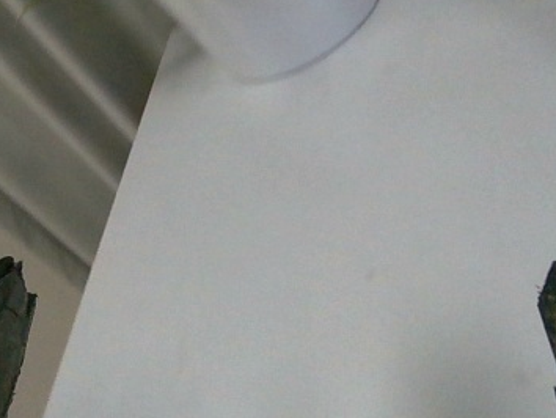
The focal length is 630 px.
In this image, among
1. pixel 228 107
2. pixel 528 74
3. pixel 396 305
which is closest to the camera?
pixel 396 305

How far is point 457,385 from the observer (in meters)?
0.248

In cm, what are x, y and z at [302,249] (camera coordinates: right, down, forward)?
(1.2, 2.1, 33.8)

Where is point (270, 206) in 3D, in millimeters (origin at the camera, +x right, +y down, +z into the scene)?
(-5, -2, 374)

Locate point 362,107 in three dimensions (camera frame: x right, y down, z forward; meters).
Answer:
(0.051, -0.063, 0.388)

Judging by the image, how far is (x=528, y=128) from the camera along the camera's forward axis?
0.311 meters

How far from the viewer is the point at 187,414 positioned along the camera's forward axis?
305 mm

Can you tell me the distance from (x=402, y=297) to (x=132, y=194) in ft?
0.819

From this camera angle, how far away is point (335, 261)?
1.051 ft

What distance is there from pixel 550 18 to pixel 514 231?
0.145 m

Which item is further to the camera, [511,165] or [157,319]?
[157,319]

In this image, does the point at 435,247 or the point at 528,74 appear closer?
the point at 435,247

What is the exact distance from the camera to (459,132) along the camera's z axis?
1.092 feet

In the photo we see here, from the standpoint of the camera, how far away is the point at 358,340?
28.4 cm

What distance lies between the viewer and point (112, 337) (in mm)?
372

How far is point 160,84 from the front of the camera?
56.4cm

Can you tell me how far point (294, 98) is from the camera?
1.423 ft

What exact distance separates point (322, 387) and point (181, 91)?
1.077ft

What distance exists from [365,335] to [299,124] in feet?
0.556

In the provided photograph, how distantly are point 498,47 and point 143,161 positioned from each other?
0.272 m

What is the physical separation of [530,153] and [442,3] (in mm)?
156

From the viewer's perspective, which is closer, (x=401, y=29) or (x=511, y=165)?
(x=511, y=165)

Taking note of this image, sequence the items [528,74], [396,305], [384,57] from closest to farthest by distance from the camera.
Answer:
[396,305] → [528,74] → [384,57]
